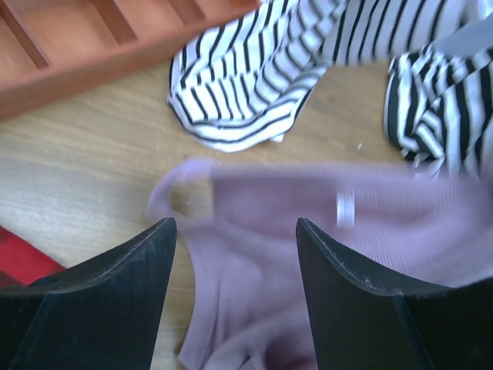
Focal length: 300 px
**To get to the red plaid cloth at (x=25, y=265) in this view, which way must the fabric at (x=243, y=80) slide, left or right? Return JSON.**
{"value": "left"}

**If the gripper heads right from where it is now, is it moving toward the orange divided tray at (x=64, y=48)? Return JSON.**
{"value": false}

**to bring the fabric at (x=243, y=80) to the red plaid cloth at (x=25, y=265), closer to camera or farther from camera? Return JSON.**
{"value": "closer"}

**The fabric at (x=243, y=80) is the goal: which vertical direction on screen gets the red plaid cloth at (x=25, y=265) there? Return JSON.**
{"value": "up"}

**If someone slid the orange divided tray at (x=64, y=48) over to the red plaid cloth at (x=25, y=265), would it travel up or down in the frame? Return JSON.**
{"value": "down"}

